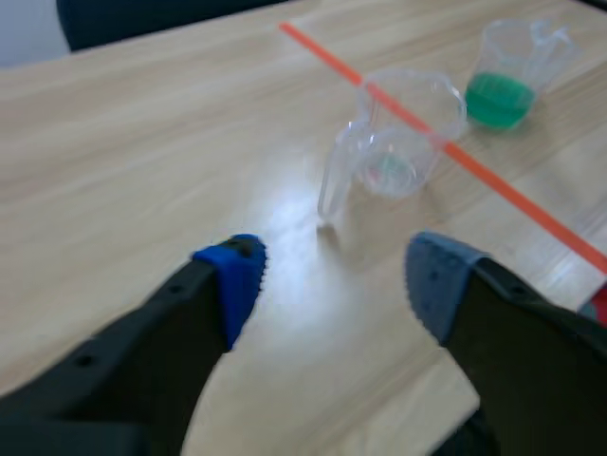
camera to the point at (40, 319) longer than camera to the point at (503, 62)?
No.
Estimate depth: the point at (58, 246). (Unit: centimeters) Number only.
30.3
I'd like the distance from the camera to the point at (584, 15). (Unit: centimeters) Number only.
64.3
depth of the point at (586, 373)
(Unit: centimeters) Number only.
7.0
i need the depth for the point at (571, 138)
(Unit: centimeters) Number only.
43.3
